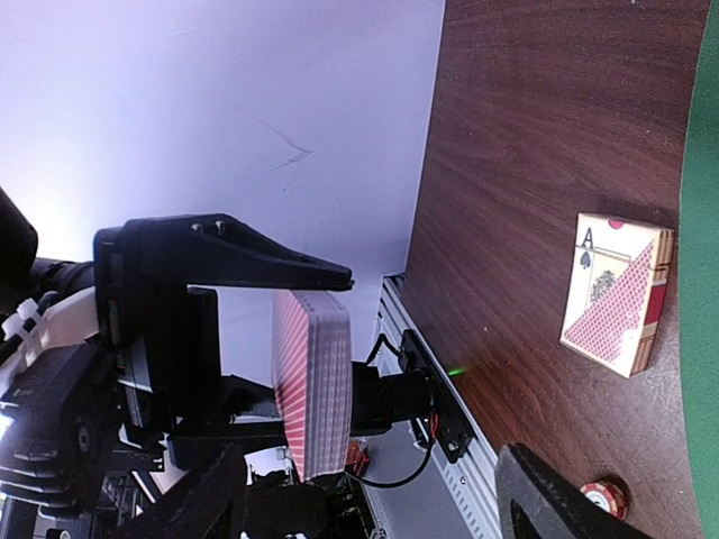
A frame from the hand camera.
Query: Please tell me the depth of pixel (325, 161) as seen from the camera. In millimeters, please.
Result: The depth is 507 millimeters.
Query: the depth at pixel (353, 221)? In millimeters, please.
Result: About 570 millimeters from the camera.
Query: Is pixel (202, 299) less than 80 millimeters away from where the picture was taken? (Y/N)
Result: N.
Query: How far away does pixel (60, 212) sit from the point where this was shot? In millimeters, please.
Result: That's 429 millimeters.
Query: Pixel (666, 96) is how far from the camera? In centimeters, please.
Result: Its depth is about 16.0 centimeters.
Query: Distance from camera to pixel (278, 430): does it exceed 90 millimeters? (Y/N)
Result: Y.
